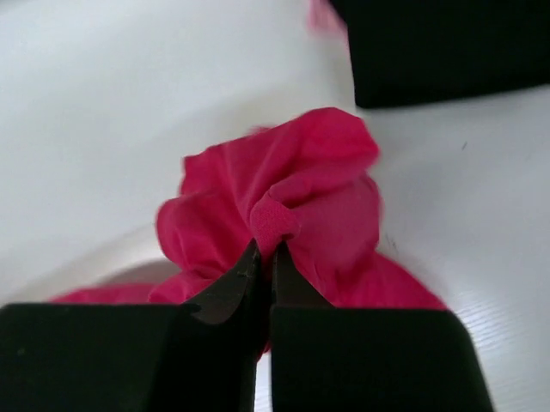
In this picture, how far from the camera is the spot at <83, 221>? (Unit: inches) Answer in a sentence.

Relative to the camera, the spot at <83, 221> sits at a depth of 13.1 in.

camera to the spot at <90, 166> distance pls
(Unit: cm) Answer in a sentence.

In this image, the depth of the spot at <90, 166> is roughly 33.3 cm.

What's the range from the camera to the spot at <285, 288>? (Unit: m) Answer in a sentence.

From the viewpoint of this photo, the spot at <285, 288> is 0.091 m away.

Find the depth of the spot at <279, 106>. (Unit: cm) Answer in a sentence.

In this image, the depth of the spot at <279, 106> is roughly 31.9 cm.

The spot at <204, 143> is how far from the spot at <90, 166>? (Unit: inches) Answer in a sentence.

The Euclidean distance from the spot at <90, 166> to the spot at <204, 143> measures 4.7 in.

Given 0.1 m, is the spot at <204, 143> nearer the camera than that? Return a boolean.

False

